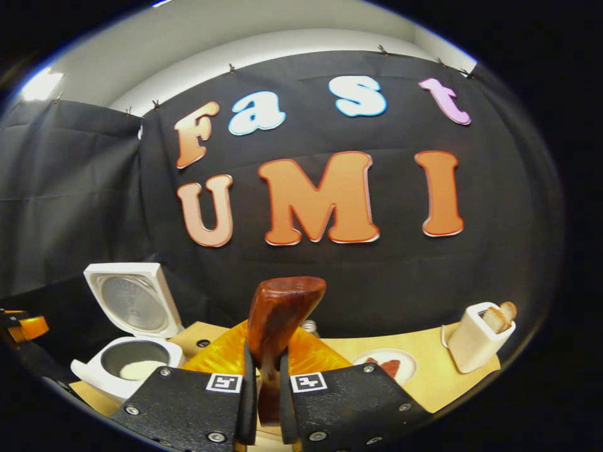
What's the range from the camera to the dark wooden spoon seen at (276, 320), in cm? ~7.7 cm.
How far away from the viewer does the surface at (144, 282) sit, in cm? ~29.7 cm.
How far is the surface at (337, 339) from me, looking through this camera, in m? ~0.611 m.
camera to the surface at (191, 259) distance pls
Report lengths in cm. ~88.5 cm.
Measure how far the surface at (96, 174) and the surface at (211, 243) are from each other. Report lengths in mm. ~755 mm.
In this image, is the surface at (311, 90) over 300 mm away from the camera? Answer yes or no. Yes.
